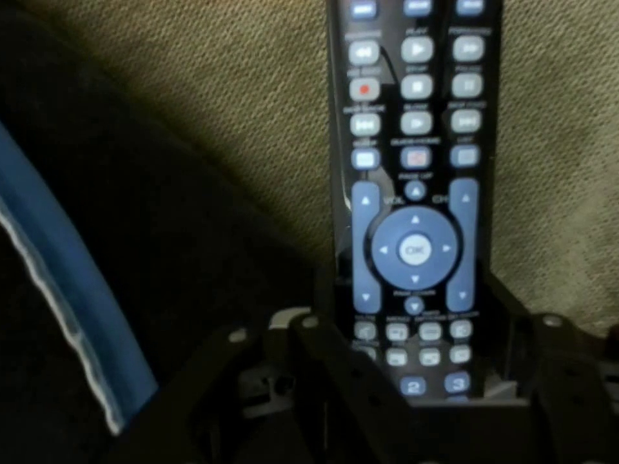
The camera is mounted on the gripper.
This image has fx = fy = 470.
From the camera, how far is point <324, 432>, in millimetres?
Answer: Point <324, 432> sits 103 mm from the camera.
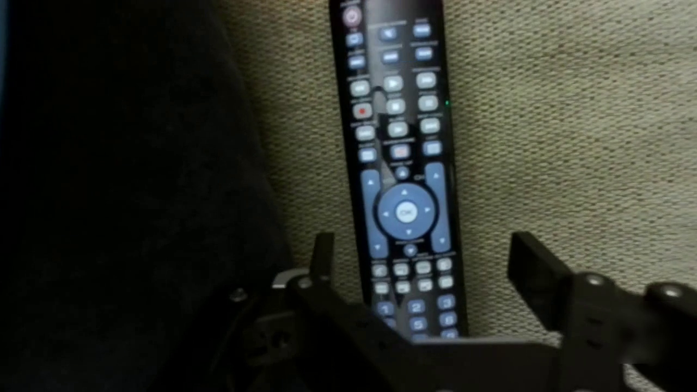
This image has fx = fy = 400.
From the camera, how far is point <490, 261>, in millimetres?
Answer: Point <490, 261> sits 200 mm from the camera.
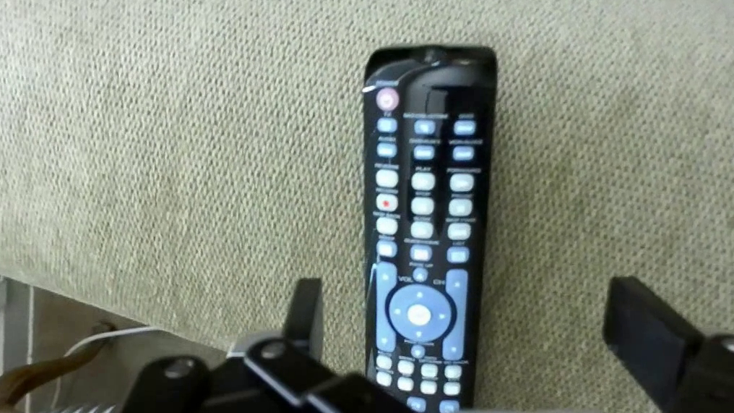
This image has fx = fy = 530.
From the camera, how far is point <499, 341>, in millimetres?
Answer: Point <499, 341> sits 236 mm from the camera.
